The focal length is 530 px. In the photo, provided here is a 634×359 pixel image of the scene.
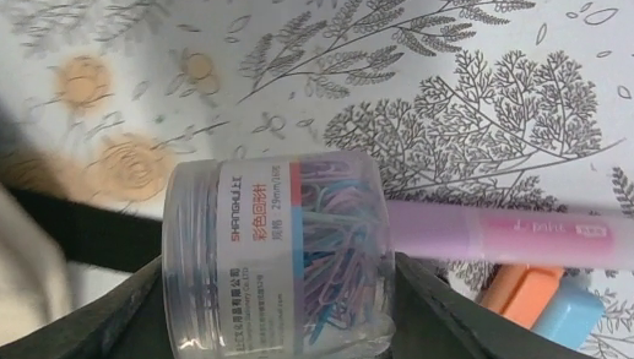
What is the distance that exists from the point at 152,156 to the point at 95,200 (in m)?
0.03

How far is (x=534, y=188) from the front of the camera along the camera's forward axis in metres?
0.22

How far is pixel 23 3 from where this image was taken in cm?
18.5

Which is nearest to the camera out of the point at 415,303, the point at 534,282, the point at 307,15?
the point at 415,303

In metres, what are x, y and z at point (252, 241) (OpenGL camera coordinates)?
(-0.015, -0.014, -0.121)

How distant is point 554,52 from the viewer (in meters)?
0.20

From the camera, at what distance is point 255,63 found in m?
0.20

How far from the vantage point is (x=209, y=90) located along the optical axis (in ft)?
0.66

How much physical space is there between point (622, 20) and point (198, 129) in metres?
0.16

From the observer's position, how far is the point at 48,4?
18.6 cm

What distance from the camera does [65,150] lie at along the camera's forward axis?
20.8 centimetres

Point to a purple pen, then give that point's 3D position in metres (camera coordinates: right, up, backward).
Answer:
[523, 239], at (0.081, -0.024, -0.213)

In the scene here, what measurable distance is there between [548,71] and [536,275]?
8.2 centimetres

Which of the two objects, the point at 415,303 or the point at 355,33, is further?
the point at 355,33

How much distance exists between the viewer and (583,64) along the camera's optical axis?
0.668 feet

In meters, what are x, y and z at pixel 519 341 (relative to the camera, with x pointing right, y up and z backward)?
(0.031, -0.025, -0.083)

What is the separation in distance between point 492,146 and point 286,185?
4.60 inches

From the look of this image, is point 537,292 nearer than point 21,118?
No
